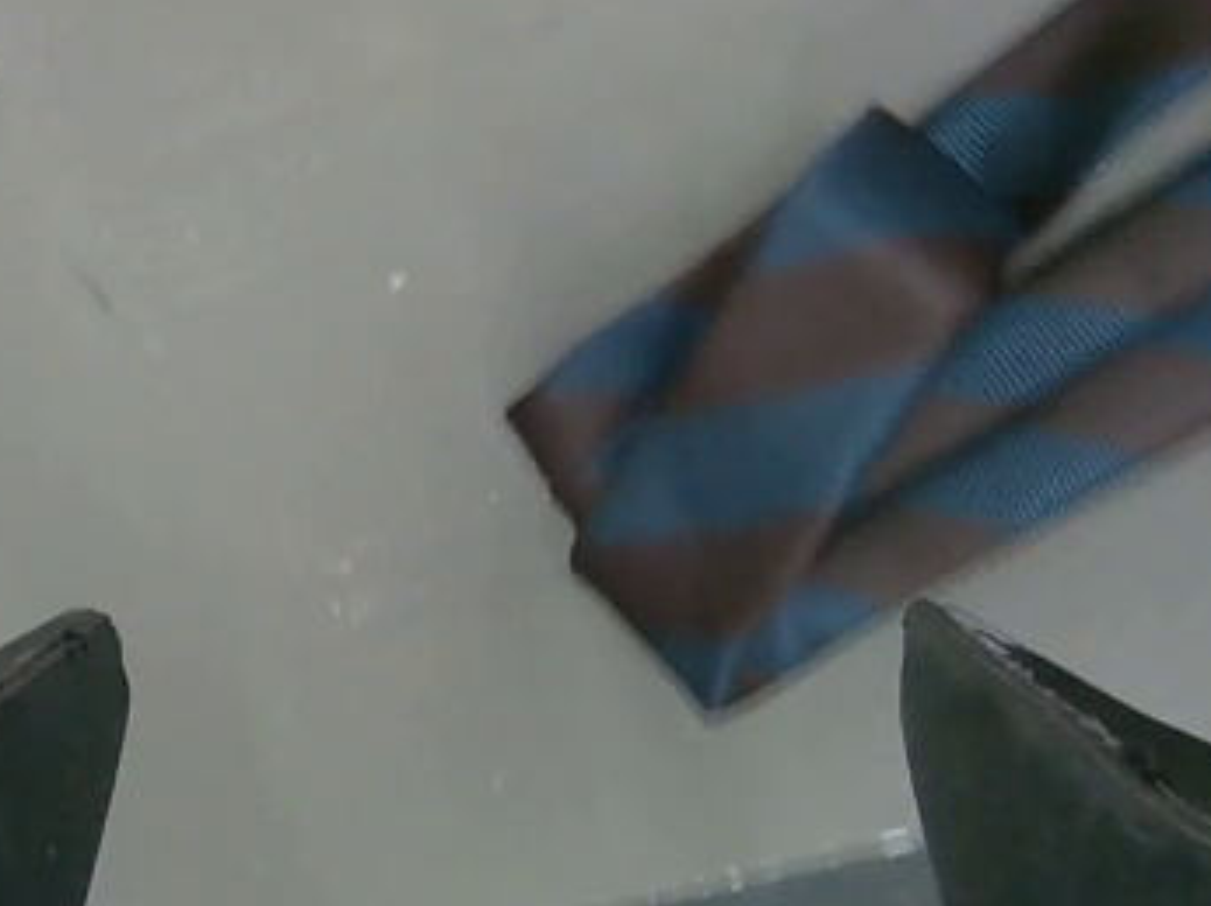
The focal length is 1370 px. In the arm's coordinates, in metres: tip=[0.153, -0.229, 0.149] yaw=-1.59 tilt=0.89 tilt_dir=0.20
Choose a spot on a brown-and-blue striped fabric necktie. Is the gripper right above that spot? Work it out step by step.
Brown-and-blue striped fabric necktie: pixel (841, 411)
Going straight down, the gripper lands at: (652, 566)
Gap right in the image ≈ 0.032 m
Gap up in the image ≈ 0.027 m
Image right, in the arm's axes = (cos(yaw), sin(yaw)) = (cos(-1.59), sin(-1.59)) = (-0.019, -1.000)
Image up, in the arm's axes = (-sin(yaw), cos(yaw)) = (1.000, -0.019)
Move = gap right · image right + gap up · image up = 0.032 · (-0.019, -1.000) + 0.027 · (1.000, -0.019) = (0.026, -0.033) m
Target = tip + move = (0.153, -0.229) + (0.026, -0.033) = (0.179, -0.262) m
Length of the move = √(0.026² + (-0.033)²) = 0.042 m
Lined up (within 0.02 m)? 0.042 ≥ 0.02, so no
